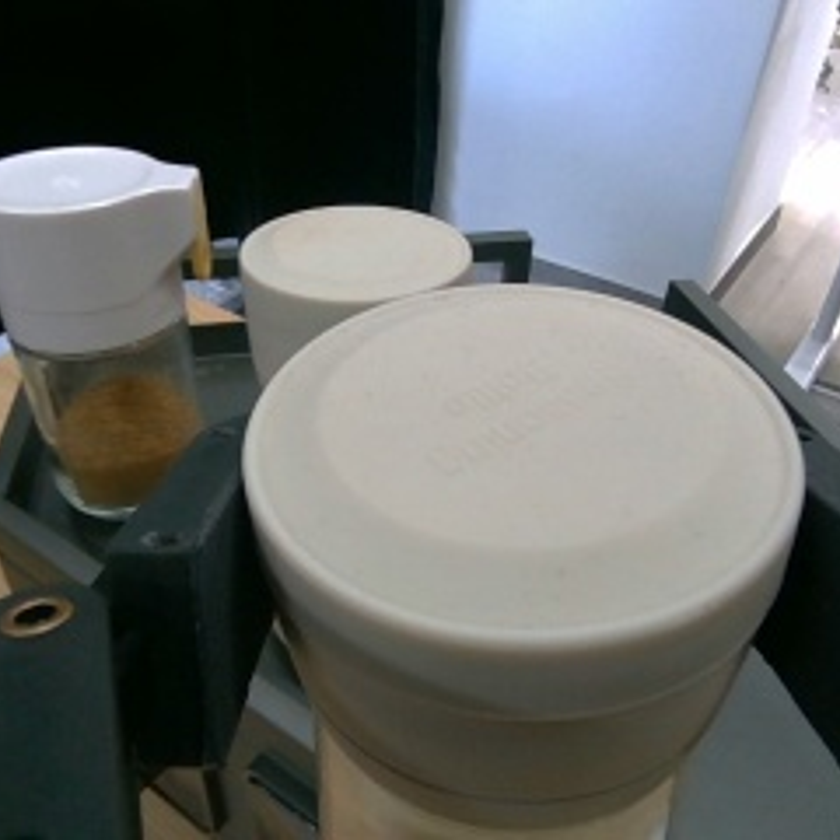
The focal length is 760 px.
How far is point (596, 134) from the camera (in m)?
1.655
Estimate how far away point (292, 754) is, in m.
0.214
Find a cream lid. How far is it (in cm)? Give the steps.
Pixel: (337, 253)
Edge pixels: (243, 255), (470, 255)
Size in pixels = 470 - 243 = 227 px
Real size ≈ 5.4 cm
Distance from the camera = focal length · real size / size in pixels = 760 · 5.4 / 227 = 18.1 cm
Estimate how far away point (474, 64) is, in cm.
171.4
